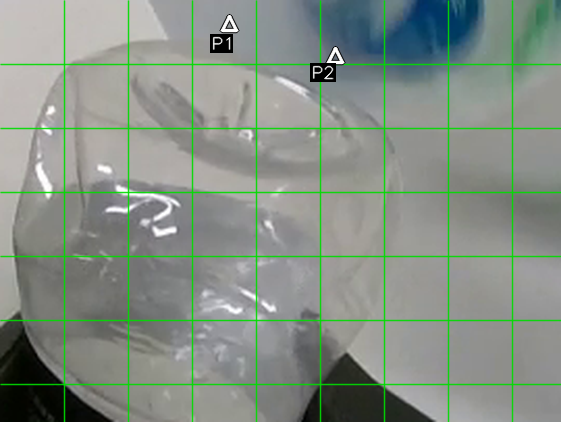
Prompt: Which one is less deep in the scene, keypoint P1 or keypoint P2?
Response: Of keypoint P1 and keypoint P2, the one in front from the camera's view is keypoint P1.

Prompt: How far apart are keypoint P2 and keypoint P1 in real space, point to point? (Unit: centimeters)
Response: A straight line from keypoint P2 to keypoint P1 would be 7.2 cm long.

